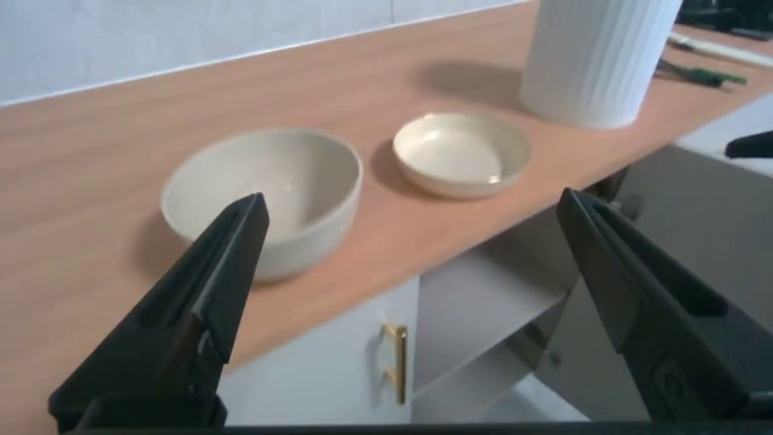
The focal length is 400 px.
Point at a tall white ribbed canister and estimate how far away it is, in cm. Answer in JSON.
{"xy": [599, 54], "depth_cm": 44.5}
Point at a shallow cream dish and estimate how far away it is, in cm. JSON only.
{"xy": [460, 152], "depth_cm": 45.1}
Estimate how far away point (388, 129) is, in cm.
49.6
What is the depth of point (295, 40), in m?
0.755
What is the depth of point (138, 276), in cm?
32.9
